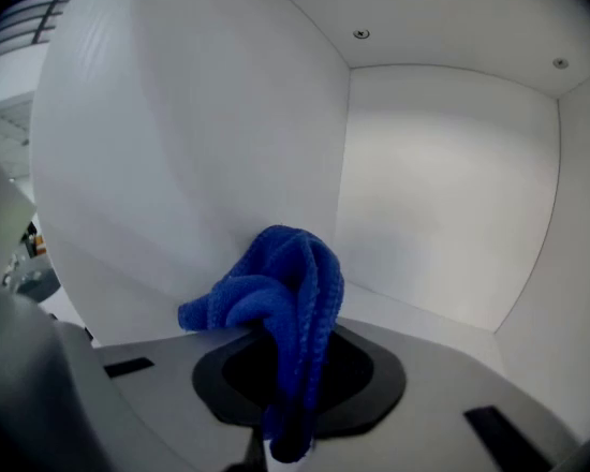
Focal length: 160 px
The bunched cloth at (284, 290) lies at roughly 86 mm from the camera.
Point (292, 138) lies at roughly 111 mm from the camera.
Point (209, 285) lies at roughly 91 mm from the camera.
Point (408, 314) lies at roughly 168 mm from the camera.
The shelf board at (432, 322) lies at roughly 150 mm from the camera.
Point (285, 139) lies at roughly 107 mm from the camera.
